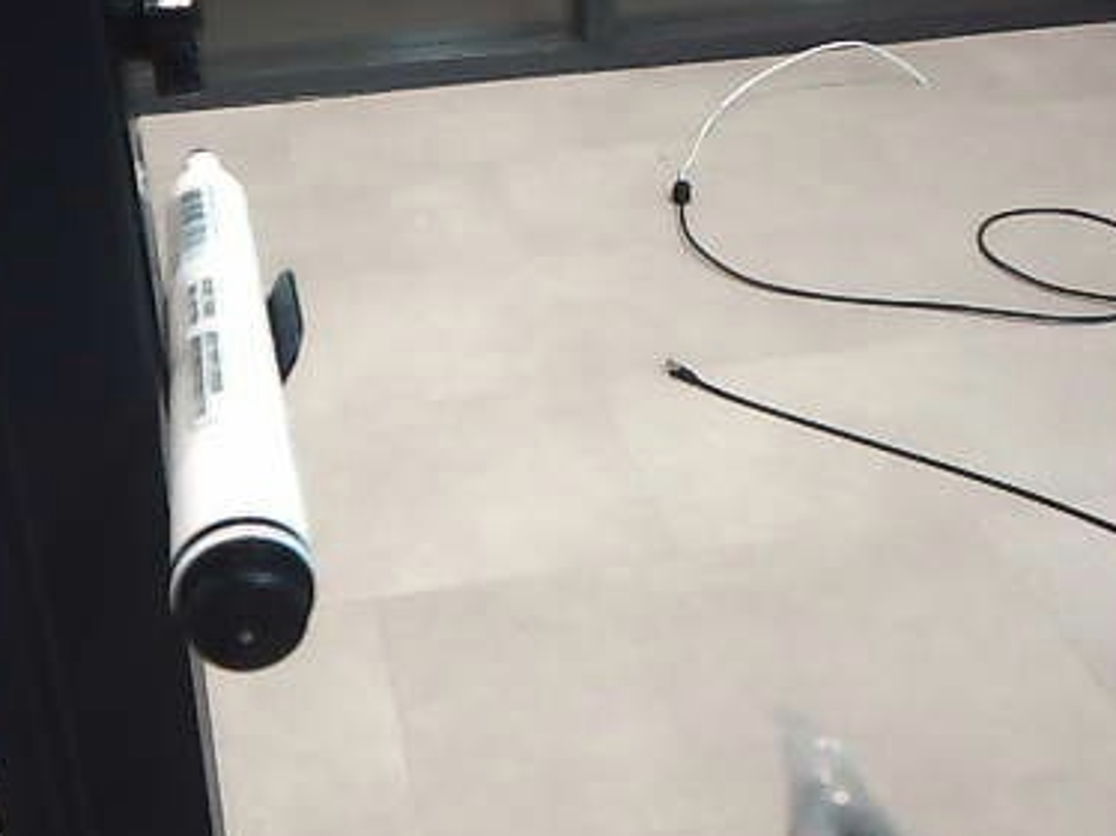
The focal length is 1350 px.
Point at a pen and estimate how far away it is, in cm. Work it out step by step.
Location: (219, 386)
Endpoints: (172, 414), (288, 412)
Apparent span = √((288 − 172)² + (414 − 412)²) = 116 px
Real span ≈ 1.5 cm
Depth = focal length × real span / apparent span = 1350 × 1.5 / 116 = 17.5 cm
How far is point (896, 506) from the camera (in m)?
1.406
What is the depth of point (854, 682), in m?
1.204
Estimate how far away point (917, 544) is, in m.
1.355
